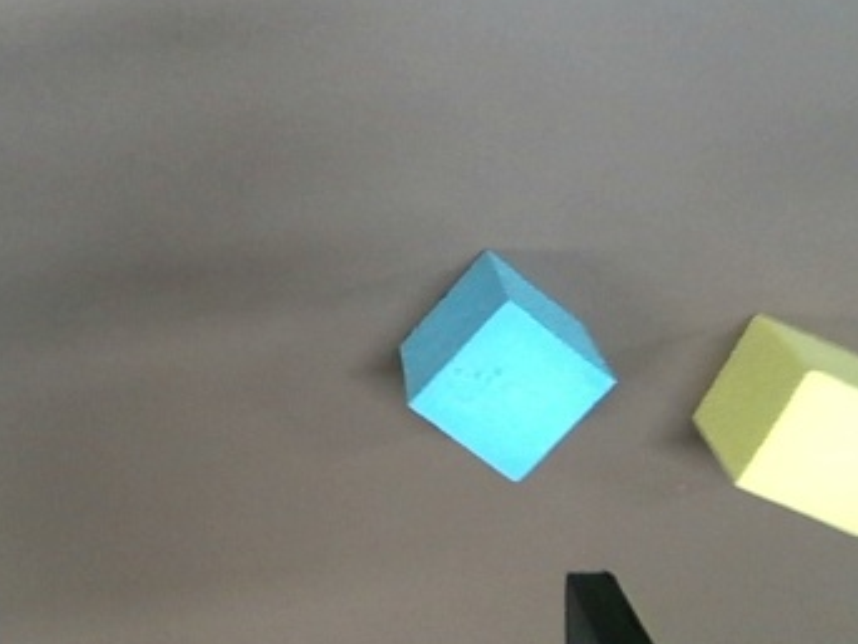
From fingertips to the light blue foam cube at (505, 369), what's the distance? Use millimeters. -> 236 mm
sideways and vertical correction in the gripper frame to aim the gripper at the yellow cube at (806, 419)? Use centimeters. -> right: 20.0 cm / down: 4.2 cm
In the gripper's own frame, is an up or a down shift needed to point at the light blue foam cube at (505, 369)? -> down
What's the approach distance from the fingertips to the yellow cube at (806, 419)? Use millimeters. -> 225 mm
